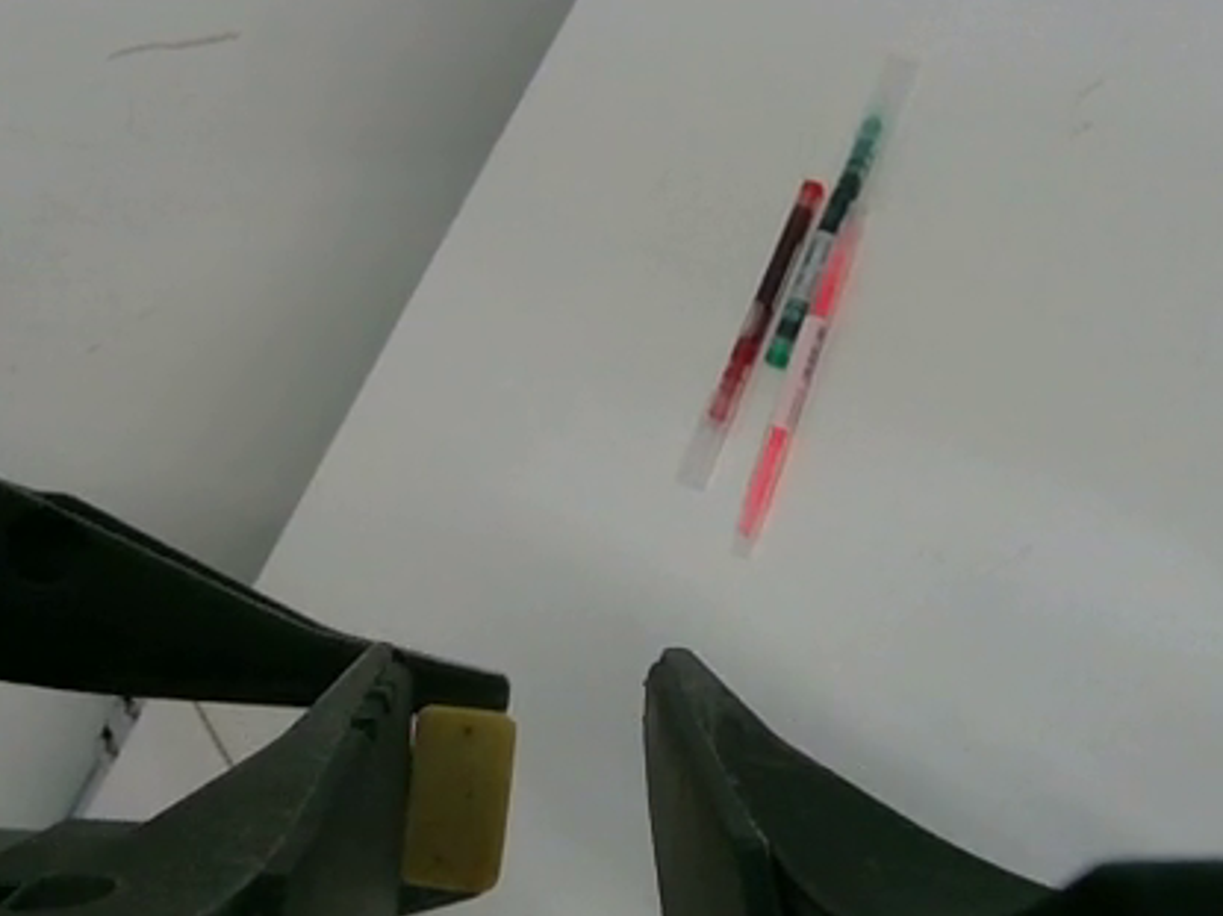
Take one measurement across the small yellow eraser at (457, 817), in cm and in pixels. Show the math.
Real size ≈ 2.3 cm
Opposite edges: (452, 889), (466, 710)
Size in the image = √((466 − 452)² + (889 − 710)²) = 180 px
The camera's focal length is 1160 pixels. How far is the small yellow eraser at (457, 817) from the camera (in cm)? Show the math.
Distance from the camera = focal length × real size / size in the image = 1160 × 2.3 / 180 = 14.8 cm
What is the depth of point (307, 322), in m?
0.770
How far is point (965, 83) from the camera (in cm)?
45.9
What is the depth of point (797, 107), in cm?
51.9
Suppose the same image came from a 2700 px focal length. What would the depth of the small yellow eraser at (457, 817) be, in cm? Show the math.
Distance from the camera = focal length × real size / size in the image = 2700 × 2.3 / 180 = 34.5 cm
